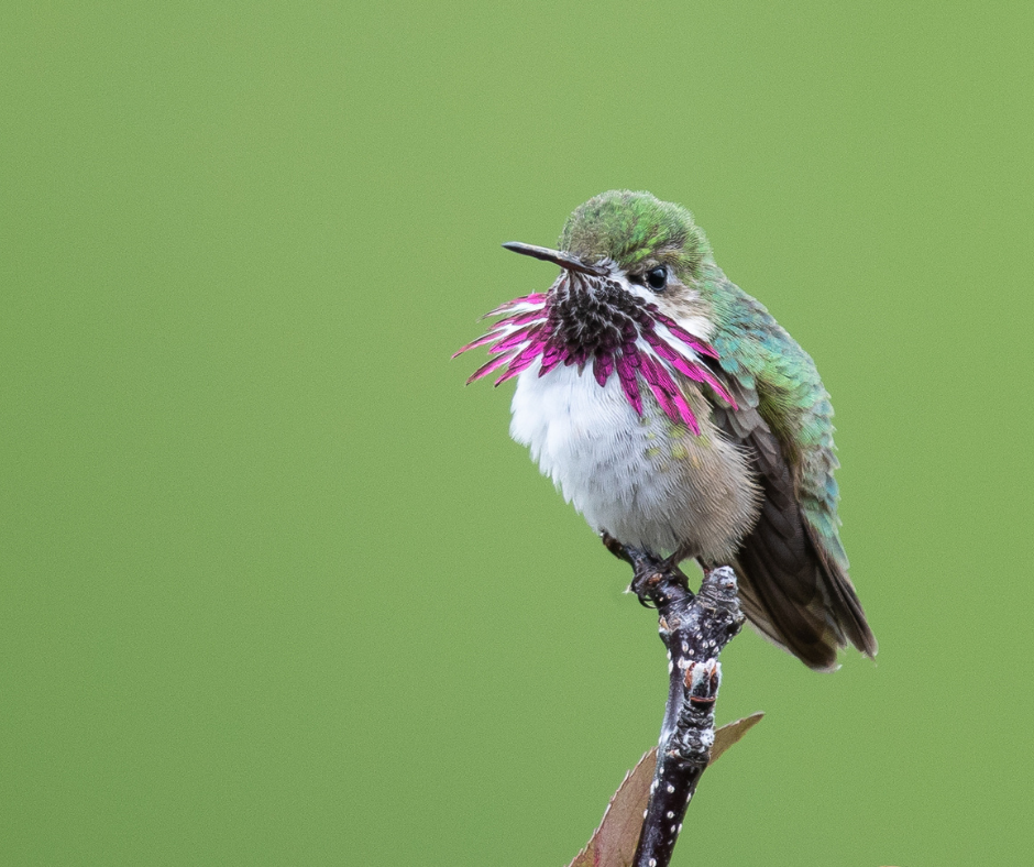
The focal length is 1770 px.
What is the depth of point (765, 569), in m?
0.219
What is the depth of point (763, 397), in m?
0.212
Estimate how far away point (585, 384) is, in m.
0.201
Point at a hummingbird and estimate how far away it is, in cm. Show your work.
Location: (681, 418)
Opposite edges: (559, 243), (869, 656)
Apparent size = √((869 - 559)² + (656 - 243)²) = 516 px
True size ≈ 6.0 cm
Distance = focal length · true size / apparent size = 1770 · 6.0 / 516 = 20.6 cm
